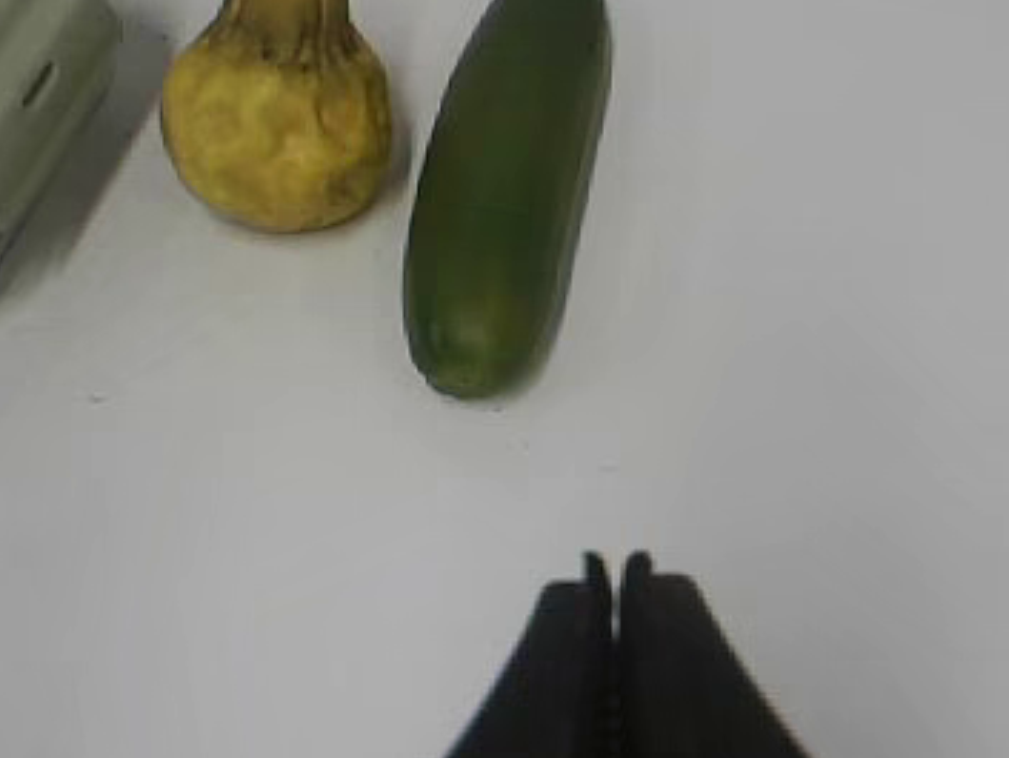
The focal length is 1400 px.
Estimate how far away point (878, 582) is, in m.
0.371
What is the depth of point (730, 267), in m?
0.434
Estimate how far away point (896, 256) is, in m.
0.438
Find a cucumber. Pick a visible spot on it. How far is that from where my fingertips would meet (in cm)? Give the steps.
Where the fingertips would meet: at (613, 674), depth: about 12.1 cm
Cucumber: at (507, 175), depth: about 40.7 cm
Forward = object depth - fingertip depth = 40.7 - 12.1 = 28.6 cm
Right of the fingertips: about -3.4 cm
Down from the fingertips: about -8.5 cm
Straight-line distance = sqrt(forward^2 + right^2 + down^2) = sqrt(28.6^2 + (-3.4)^2 + (-8.5)^2) = 30.0 cm
